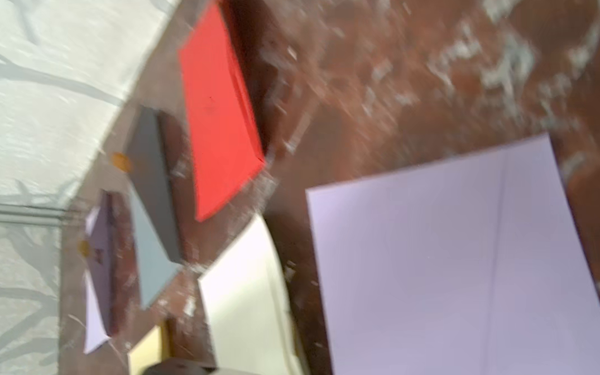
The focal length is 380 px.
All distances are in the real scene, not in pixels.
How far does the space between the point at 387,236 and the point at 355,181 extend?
0.141 ft

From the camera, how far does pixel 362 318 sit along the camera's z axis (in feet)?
0.738

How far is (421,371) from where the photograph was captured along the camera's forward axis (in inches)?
7.56

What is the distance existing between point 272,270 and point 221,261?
3.02 inches

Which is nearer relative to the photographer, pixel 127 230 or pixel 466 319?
pixel 466 319

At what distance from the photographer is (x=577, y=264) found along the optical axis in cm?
14.9

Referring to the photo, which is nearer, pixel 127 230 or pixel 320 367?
pixel 320 367

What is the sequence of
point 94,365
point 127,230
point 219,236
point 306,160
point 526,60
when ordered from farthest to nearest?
point 94,365, point 127,230, point 219,236, point 306,160, point 526,60

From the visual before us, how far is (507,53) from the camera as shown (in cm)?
18.5

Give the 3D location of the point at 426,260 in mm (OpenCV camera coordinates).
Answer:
(69, 37, 200)

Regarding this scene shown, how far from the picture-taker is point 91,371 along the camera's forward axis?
1.965 feet

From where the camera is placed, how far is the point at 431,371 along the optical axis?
0.187 m

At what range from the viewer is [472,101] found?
194 millimetres

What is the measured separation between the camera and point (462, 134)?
196mm

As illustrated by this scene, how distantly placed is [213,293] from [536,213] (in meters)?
0.282

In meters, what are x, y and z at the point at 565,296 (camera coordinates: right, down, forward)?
(0.112, 0.043, 0.150)

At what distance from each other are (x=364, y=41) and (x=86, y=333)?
638 mm

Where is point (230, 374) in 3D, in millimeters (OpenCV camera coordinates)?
(-29, 73, 156)

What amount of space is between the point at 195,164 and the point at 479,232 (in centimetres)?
31.5

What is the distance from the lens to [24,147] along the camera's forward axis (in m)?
0.734

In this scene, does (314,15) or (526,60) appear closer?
(526,60)

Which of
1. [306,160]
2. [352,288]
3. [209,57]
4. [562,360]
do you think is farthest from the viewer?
[209,57]

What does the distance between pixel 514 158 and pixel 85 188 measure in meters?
0.774
